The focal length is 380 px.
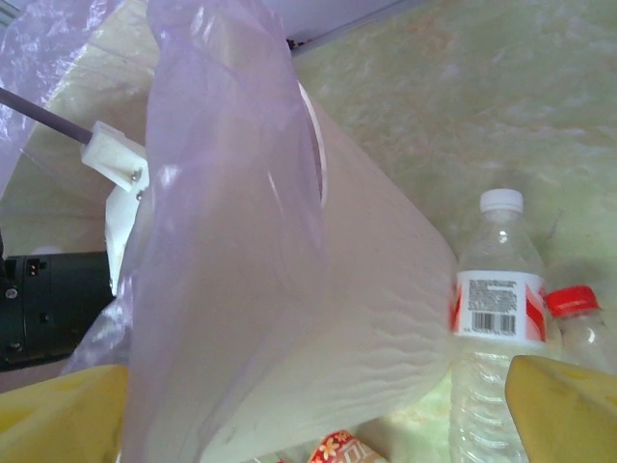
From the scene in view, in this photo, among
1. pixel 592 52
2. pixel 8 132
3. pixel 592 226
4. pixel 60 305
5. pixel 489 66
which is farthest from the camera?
pixel 489 66

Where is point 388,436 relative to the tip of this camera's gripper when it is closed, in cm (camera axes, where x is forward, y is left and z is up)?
(25.0, -6.9, -15.2)

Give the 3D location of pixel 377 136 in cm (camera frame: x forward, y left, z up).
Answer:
(45.4, -8.0, 11.6)

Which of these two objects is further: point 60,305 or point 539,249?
point 539,249

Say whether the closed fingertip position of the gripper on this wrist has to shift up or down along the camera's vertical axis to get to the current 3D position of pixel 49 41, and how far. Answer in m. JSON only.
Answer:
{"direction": "up", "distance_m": 0.159}

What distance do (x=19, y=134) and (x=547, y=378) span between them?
0.329 m

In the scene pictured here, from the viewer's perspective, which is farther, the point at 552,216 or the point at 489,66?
the point at 489,66

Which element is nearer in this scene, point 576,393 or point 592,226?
point 576,393

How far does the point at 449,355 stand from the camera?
0.294 m

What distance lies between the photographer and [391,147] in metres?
0.436

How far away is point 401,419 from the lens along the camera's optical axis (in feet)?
1.115

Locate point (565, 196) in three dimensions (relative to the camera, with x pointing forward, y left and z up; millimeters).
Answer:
(312, -213, 30)

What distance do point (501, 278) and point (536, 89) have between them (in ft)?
0.665

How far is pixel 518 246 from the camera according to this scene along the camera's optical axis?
0.923 ft

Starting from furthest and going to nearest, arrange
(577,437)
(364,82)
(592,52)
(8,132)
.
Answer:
(364,82) → (592,52) → (8,132) → (577,437)

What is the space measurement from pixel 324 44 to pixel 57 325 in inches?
20.72

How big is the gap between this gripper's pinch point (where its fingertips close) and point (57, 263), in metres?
0.171

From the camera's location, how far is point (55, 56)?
243 mm

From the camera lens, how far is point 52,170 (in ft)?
0.914

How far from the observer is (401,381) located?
0.240 meters

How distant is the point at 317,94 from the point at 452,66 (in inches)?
7.74

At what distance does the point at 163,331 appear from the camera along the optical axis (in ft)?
0.285

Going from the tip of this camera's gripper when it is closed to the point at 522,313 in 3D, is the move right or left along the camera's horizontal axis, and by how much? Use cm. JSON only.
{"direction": "right", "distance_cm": 14.3}

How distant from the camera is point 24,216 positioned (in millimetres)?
273

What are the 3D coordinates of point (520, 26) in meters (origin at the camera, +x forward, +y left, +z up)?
(0.379, -0.213, 0.210)

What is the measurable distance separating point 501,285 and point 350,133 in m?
0.284

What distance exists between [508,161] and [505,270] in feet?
0.430
